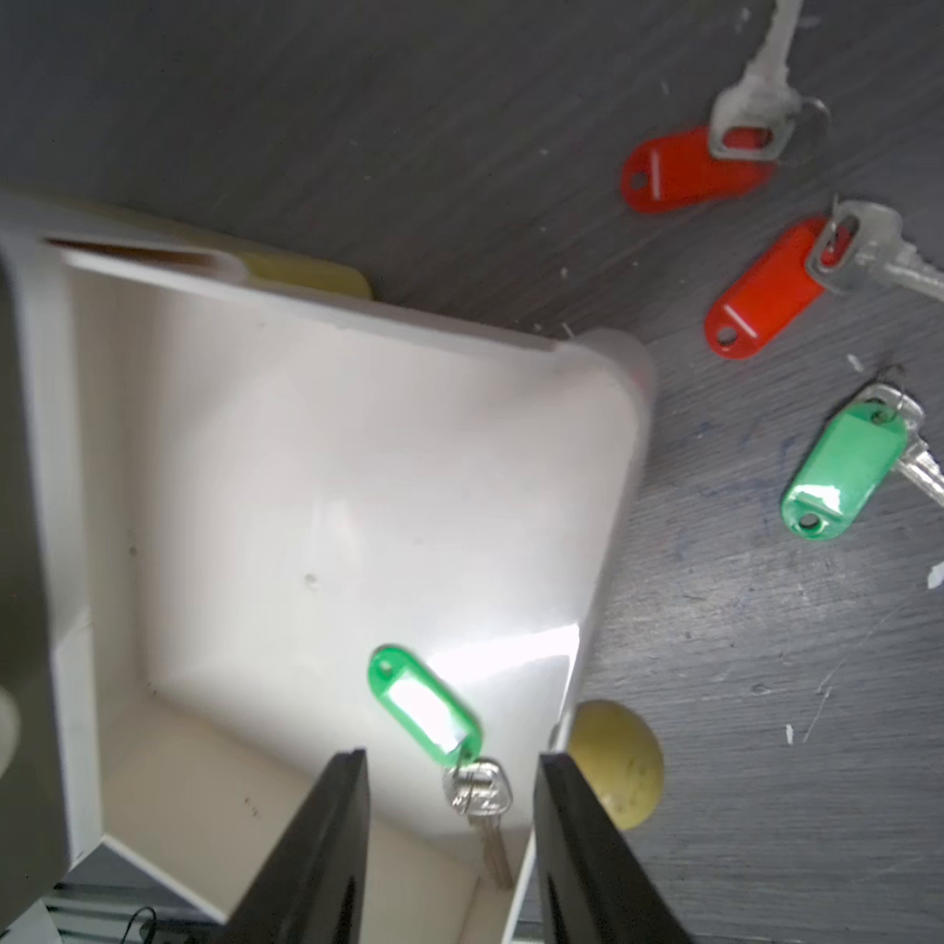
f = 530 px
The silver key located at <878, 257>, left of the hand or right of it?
Right
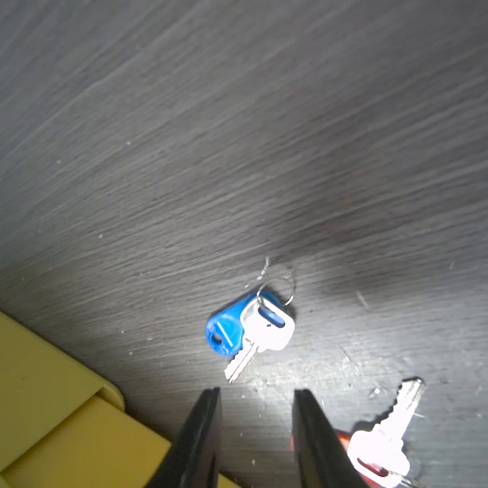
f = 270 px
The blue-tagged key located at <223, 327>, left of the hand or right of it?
Left
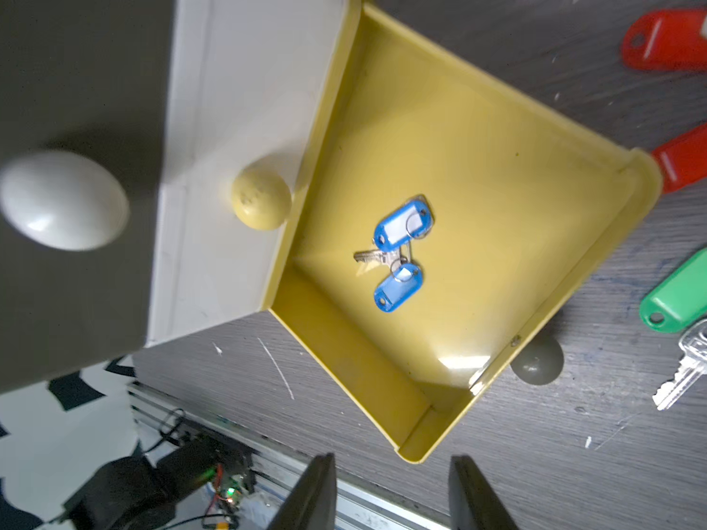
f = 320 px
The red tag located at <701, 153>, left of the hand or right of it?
Right
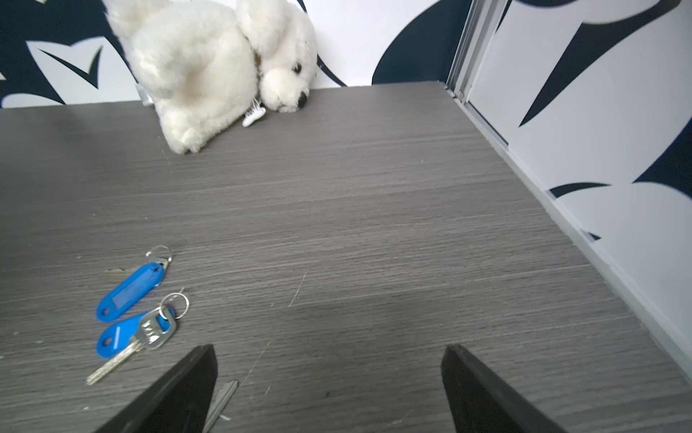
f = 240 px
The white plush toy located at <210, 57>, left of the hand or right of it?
Left
